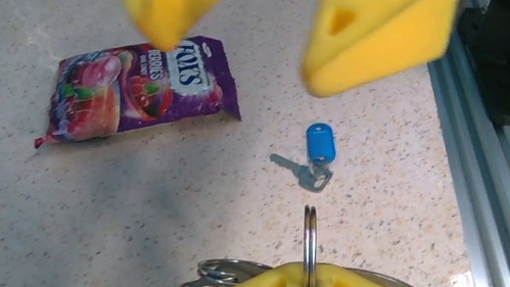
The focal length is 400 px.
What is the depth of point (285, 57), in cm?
42.1
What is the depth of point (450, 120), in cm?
35.5
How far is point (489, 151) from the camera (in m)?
0.327
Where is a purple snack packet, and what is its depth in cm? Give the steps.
Location: (137, 86)
Endpoints: (51, 100), (231, 76)
Size in the image = sqrt((231 - 51)^2 + (100 - 76)^2) = 182 px
Physical size: about 15.6 cm
Distance = focal length * physical size / size in the image = 400 * 15.6 / 182 = 34.3 cm
